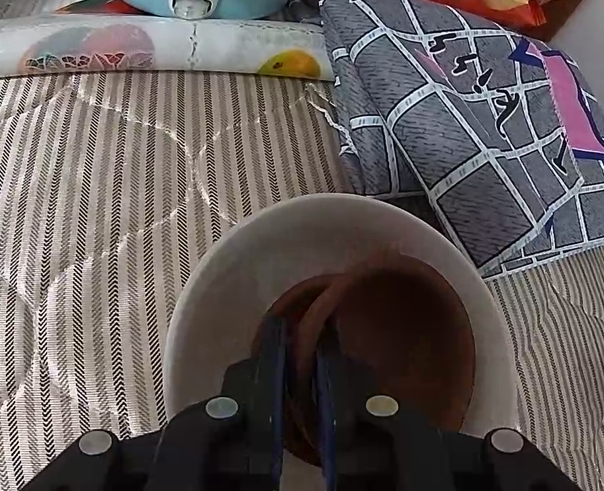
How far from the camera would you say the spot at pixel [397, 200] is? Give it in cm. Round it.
22

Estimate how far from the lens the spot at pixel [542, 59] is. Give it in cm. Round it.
24

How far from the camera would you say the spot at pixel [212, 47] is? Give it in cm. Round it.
21

